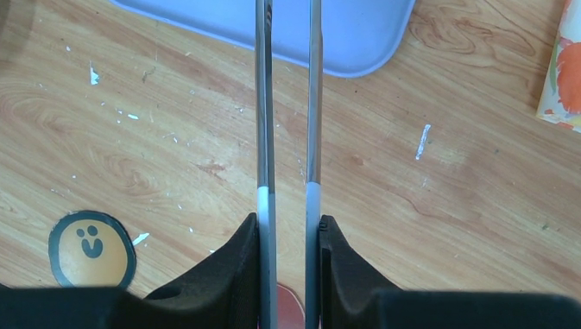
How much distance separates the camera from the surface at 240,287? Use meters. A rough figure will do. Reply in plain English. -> The camera is separated from the surface at 240,287 by 0.09 m.
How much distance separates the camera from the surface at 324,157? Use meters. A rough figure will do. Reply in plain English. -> The estimated depth of the surface at 324,157 from the camera is 0.27 m.
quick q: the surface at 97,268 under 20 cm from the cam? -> no
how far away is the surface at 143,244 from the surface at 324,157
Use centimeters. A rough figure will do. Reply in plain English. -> The 3D distance between the surface at 324,157 and the surface at 143,244 comes to 17 cm.
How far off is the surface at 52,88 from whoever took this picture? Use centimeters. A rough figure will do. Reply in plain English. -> The surface at 52,88 sits 30 cm from the camera.
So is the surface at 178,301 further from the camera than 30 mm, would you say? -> yes
